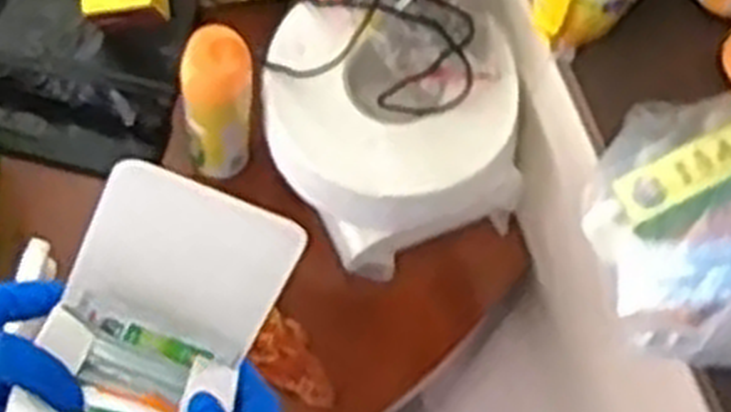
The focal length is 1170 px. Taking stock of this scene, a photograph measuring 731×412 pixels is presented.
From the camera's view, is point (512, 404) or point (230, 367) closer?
point (230, 367)

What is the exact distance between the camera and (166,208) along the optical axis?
18.59 inches

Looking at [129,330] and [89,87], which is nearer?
[129,330]

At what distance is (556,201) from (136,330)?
2.371 ft

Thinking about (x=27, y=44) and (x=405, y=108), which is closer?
(x=405, y=108)

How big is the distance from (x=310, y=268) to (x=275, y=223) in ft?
2.37

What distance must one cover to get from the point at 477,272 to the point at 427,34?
0.26m

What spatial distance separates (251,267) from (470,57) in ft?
1.95

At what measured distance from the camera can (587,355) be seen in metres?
1.20

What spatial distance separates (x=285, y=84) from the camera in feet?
3.61

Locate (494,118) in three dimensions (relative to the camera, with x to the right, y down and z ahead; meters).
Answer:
(0.113, -0.079, 1.063)

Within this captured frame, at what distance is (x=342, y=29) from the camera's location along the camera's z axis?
1.05 m

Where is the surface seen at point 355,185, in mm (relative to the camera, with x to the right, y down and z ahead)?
(-9, -19, 1037)

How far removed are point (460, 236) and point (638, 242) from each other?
29.0 centimetres

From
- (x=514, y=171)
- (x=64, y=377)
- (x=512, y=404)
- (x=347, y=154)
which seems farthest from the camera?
(x=512, y=404)

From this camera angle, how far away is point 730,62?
3.185ft

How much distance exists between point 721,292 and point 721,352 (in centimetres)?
4.2

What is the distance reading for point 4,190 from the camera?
1130mm

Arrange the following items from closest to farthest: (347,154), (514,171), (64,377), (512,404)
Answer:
(64,377) < (347,154) < (514,171) < (512,404)

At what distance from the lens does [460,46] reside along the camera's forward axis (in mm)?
1031

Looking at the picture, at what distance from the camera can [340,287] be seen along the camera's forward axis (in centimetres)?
119.0

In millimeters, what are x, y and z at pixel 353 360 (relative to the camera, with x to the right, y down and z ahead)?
(-13, 149, 1151)

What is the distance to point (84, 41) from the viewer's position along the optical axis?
3.988 ft
